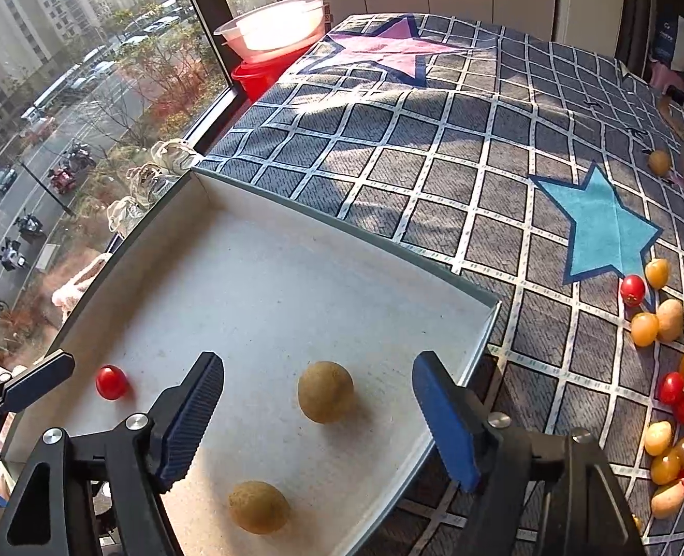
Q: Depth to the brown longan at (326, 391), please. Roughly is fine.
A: Looks like 13 cm.
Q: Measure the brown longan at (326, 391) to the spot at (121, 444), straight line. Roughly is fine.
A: It's about 8 cm.
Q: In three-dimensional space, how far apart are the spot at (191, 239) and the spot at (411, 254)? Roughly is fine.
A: Somewhere around 15 cm.
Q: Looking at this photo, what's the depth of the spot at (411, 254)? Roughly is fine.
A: Around 14 cm.
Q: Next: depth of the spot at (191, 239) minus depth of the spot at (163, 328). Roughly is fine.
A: Just about 3 cm.
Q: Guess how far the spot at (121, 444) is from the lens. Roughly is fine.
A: Close to 6 cm.
